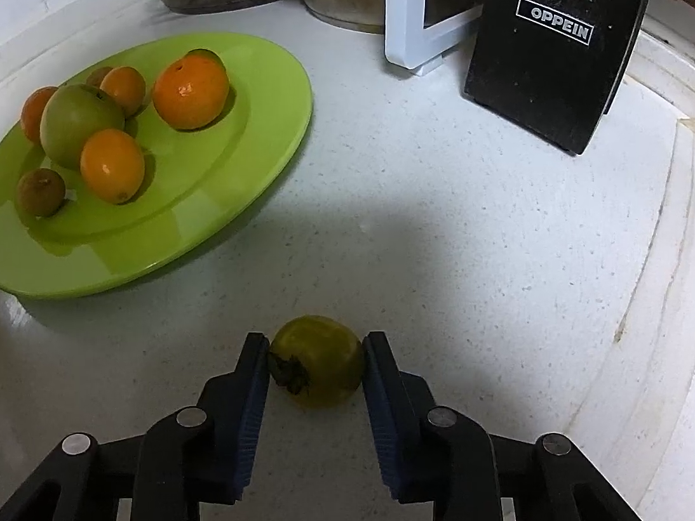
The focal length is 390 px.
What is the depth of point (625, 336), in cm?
12.1
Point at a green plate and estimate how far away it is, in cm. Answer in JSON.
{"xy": [246, 157], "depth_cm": 17.5}
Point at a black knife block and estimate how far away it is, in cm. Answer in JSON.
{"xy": [563, 11], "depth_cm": 13.9}
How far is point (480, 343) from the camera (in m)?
0.13
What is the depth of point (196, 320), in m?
0.14
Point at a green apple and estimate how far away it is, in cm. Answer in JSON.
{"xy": [78, 118], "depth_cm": 16.6}
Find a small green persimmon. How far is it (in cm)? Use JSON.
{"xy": [318, 360], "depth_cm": 10.2}
